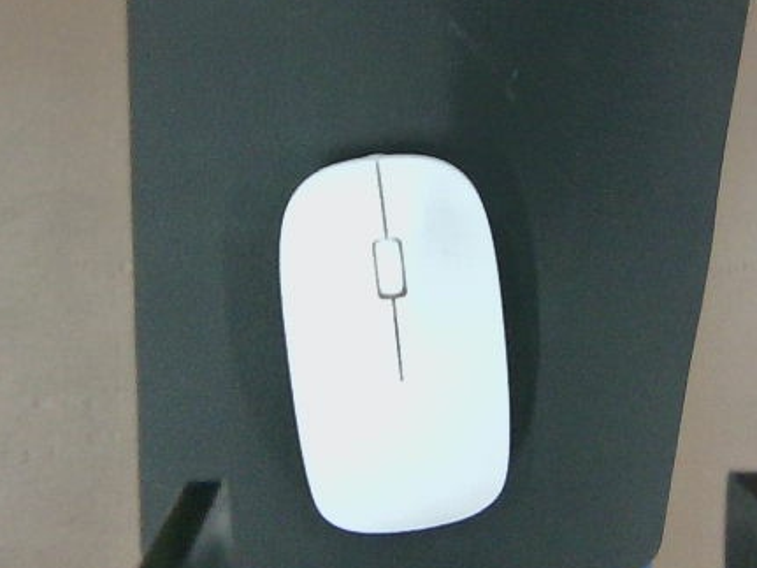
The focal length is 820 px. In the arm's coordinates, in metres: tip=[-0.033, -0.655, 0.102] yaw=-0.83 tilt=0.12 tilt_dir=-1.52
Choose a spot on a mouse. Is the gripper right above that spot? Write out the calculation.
Mouse: at (390, 287)
Going straight down, the gripper lands at: (429, 356)
Gap right in the picture ~ -0.010 m
Gap up in the picture ~ 0.020 m
Picture right, in the arm's axes = (cos(yaw), sin(yaw)) = (cos(-0.83), sin(-0.83)) = (0.675, -0.738)
Picture up, in the arm's axes = (-sin(yaw), cos(yaw)) = (0.738, 0.675)
Move = gap right * picture right + gap up * picture up = -0.010 * (0.675, -0.738) + 0.020 * (0.738, 0.675) = (0.008, 0.021) m
New position = tip + move = (-0.033, -0.655) + (0.008, 0.021) = (-0.025, -0.634) m
Length of the move = sqrt(0.008**2 + 0.021**2) = 0.022 m
Lined up (within 0.02 m)? 0.022 >= 0.02, so no
